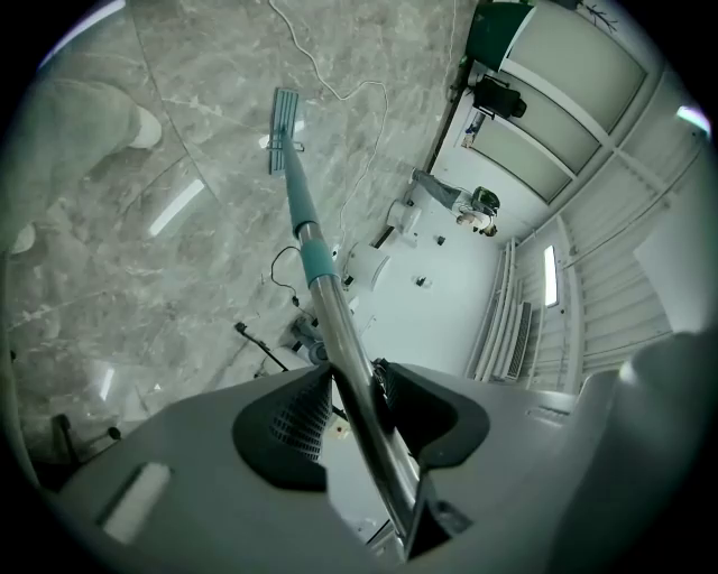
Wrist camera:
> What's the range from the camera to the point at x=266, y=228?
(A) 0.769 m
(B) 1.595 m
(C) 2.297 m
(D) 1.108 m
(A) 0.769 m
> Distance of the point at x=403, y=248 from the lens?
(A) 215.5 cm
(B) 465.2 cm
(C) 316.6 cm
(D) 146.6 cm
(C) 316.6 cm
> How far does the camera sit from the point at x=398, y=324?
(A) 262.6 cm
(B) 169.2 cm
(A) 262.6 cm
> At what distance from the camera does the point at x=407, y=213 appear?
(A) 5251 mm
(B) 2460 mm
(B) 2460 mm
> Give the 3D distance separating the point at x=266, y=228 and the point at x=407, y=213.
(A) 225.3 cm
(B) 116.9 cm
(A) 225.3 cm
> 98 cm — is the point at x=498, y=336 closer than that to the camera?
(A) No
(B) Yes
(A) No
